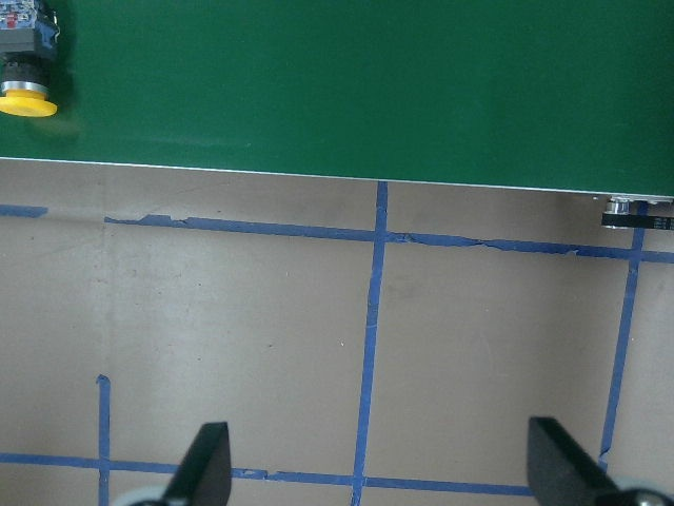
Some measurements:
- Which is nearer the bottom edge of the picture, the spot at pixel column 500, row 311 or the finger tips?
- The finger tips
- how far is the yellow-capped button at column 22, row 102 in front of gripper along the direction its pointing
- 7.7 in
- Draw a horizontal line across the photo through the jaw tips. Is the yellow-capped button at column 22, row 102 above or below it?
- Above
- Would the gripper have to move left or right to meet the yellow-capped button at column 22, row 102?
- Left
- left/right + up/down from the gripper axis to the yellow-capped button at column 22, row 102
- Left: 9.2 in and up: 5.6 in
